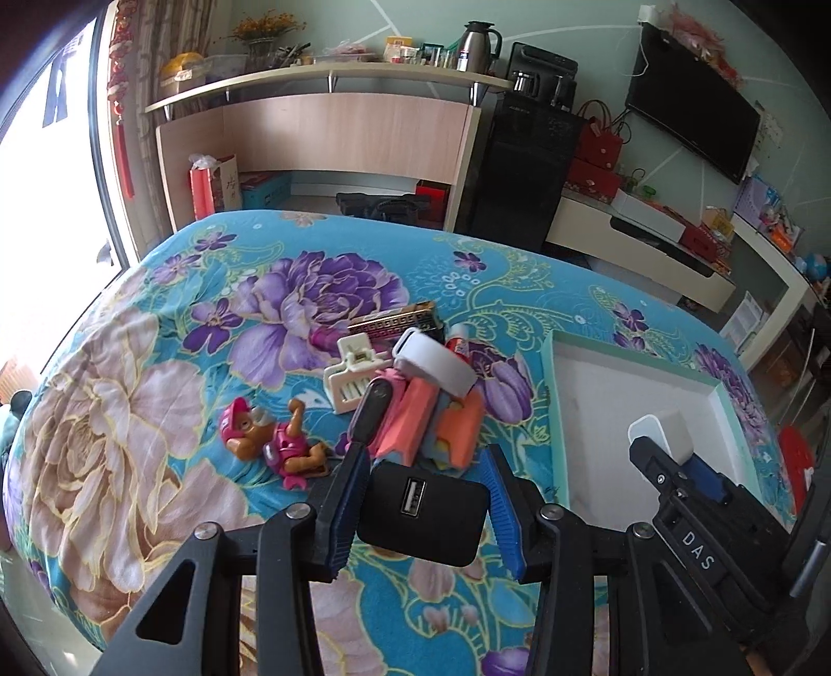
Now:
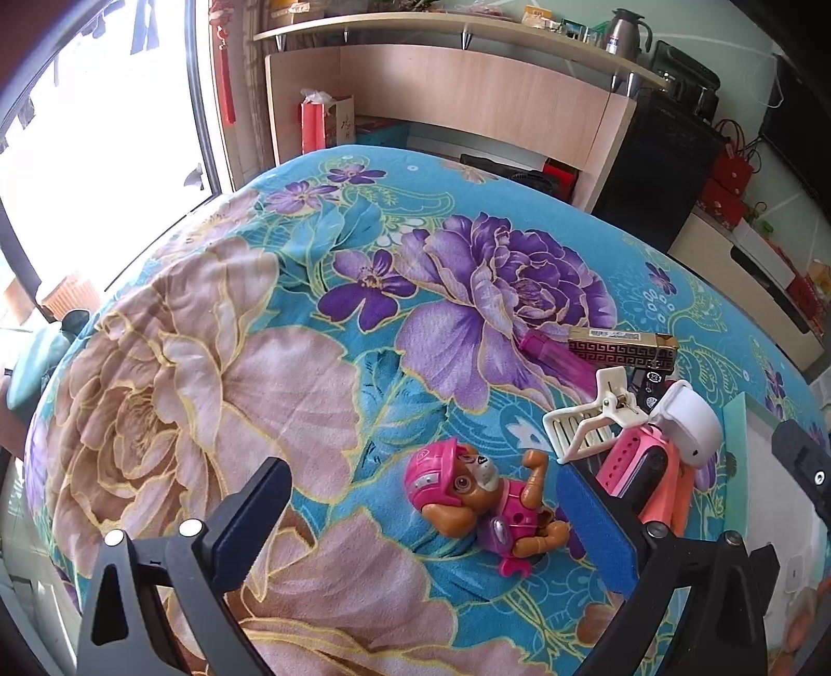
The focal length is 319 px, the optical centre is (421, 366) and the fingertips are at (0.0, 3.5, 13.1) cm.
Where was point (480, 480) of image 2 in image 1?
[254, 419]
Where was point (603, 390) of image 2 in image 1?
[345, 352]
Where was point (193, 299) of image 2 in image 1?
[108, 354]
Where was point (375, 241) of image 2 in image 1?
[220, 292]
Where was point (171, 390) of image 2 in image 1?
[100, 414]
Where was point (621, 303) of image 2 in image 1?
[415, 291]
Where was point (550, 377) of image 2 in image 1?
[335, 358]
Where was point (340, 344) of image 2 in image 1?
[196, 365]
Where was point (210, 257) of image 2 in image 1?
[116, 324]
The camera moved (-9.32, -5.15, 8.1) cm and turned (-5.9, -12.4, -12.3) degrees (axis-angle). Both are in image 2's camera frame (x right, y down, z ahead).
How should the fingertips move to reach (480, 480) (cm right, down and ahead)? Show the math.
In image 1: (254, 419)
Lens distortion: too large to triangulate
Depth: about 12.4 cm
Right of the camera: about 2.4 cm
Down from the camera: about 4.7 cm
From the fingertips = (right, down, depth) - fingertips = (2.4, 4.7, 12.4) - (0.0, 3.5, 13.1) = (2.4, 1.2, -0.7) cm
Between the fingers? maybe
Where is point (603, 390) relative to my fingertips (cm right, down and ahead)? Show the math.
In image 1: (345, 352)
Lens distortion: too large to triangulate
Depth: about 14.4 cm
Right of the camera: about 9.3 cm
Down from the camera: about 1.2 cm
From the fingertips = (right, down, depth) - fingertips = (9.3, 1.2, 14.4) - (0.0, 3.5, 13.1) = (9.3, -2.3, 1.3) cm
Between the fingers? no
